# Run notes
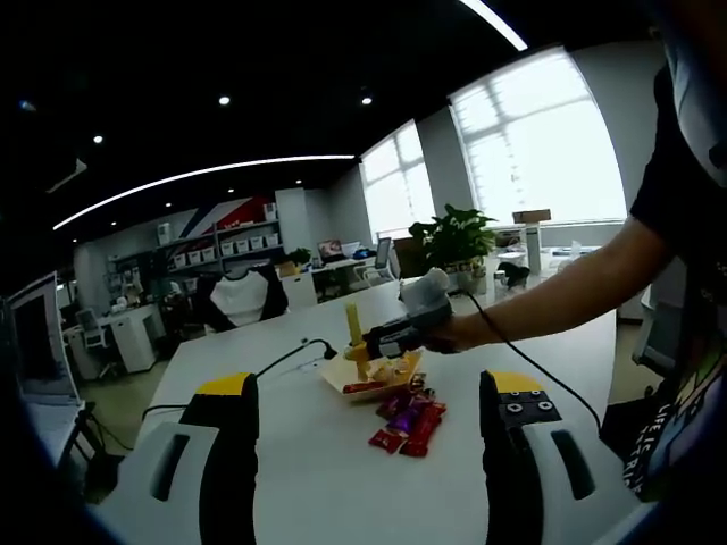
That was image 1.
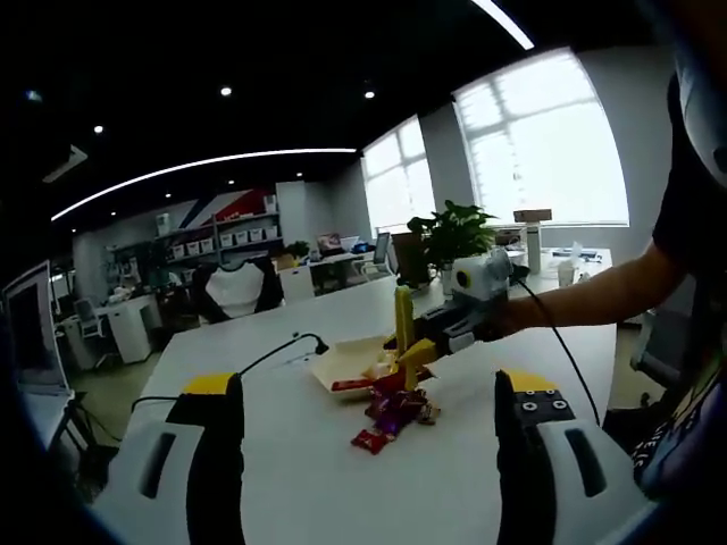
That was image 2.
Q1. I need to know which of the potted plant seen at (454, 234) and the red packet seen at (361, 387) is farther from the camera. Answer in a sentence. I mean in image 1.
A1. For the potted plant seen at (454, 234) versus the red packet seen at (361, 387), the deeper object is the potted plant.

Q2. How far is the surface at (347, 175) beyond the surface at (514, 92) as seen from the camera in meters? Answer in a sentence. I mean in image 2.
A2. The surface at (347, 175) is more remote from the camera than the surface at (514, 92) by 3.06 metres.

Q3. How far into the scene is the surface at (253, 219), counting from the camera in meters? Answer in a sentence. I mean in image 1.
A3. The z-distance from the camera to the surface at (253, 219) is 4.56 metres.

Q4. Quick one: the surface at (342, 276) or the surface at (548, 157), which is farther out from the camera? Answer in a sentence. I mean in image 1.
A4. Ranking the surface at (548, 157) and the surface at (342, 276) by depth, the farther comes out as the surface at (342, 276).

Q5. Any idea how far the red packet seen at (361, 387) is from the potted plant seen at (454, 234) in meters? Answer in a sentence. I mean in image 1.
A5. The vector from the red packet seen at (361, 387) to the potted plant seen at (454, 234) has a length of 0.71 metres.

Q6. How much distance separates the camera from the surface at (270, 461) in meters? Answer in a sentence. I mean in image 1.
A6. The surface at (270, 461) has a depth from the camera of 0.24 metres.

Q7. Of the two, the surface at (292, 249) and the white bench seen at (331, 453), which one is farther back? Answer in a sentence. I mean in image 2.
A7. In terms of distance to the camera, between the surface at (292, 249) and the white bench seen at (331, 453) the larger belongs to the surface at (292, 249).

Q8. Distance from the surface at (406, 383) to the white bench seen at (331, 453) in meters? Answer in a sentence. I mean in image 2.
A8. Going straight from the white bench seen at (331, 453) to the surface at (406, 383) covers 0.15 metres.

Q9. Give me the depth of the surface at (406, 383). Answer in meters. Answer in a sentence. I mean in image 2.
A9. Relative to the camera, the surface at (406, 383) sits at a depth of 0.28 metres.

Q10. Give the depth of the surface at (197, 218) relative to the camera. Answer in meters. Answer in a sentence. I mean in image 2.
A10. The surface at (197, 218) lies at roughly 3.96 metres from the camera.

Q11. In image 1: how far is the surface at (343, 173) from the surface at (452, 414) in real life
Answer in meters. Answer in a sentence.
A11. The surface at (452, 414) and the surface at (343, 173) sit about 4.96 metres from each other.

